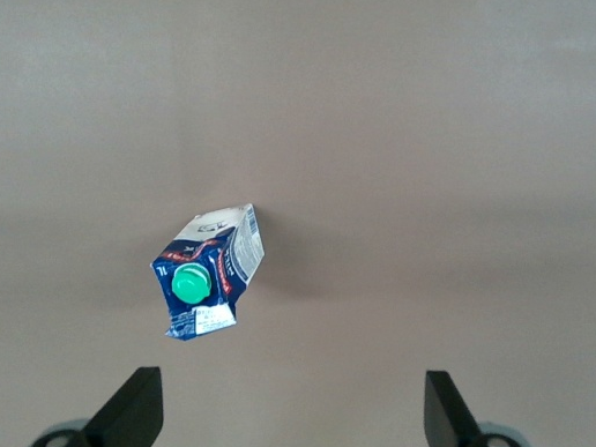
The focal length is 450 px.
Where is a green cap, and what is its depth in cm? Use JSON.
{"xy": [192, 281], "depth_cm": 38.4}
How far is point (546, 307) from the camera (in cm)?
60.8
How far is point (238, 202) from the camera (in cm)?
56.3
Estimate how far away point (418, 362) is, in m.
0.622
